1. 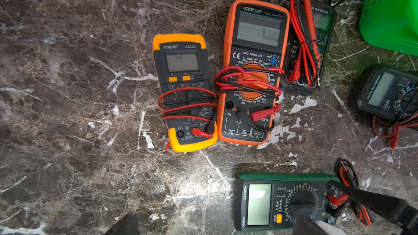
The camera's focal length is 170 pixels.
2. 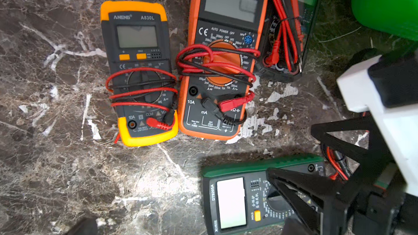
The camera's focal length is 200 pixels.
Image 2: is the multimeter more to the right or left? left
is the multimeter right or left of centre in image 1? right
